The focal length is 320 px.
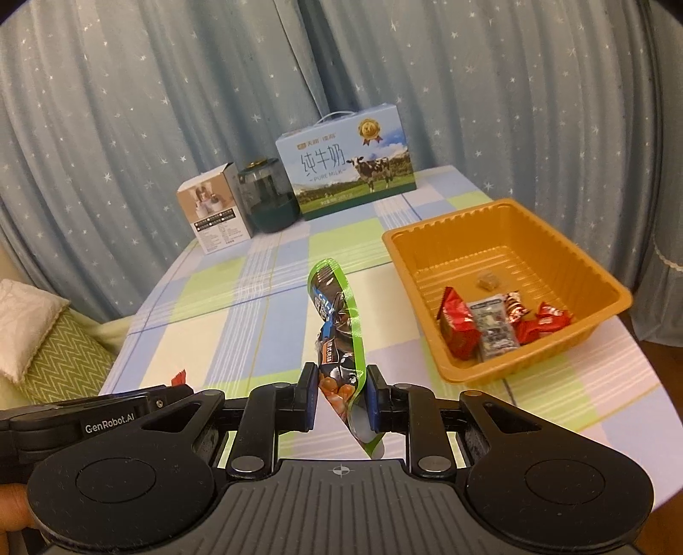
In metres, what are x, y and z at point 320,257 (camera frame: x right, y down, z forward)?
(-0.038, -0.070, 0.575)

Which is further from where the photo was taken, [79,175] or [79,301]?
[79,301]

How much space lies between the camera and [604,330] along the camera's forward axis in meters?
0.271

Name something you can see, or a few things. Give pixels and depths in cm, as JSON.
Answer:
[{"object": "green pouch", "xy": [339, 341], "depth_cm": 14.9}, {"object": "tray", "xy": [550, 238], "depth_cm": 33.5}]

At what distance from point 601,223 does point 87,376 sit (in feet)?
6.628

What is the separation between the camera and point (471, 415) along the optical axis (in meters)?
0.075

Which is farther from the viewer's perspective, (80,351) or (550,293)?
(80,351)

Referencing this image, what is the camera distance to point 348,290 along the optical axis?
158 mm

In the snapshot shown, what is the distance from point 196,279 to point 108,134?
2.161ft

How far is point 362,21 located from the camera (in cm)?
61.2

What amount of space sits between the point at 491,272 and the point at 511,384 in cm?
18.5

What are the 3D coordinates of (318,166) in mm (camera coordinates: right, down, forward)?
(-50, -285, 667)

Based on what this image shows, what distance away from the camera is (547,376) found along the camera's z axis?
0.265 meters

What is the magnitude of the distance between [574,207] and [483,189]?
1.407ft

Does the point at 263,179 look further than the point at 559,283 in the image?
Yes

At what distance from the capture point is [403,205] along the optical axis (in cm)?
65.4

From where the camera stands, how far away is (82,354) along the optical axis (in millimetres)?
911

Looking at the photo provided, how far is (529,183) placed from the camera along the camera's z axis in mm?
937
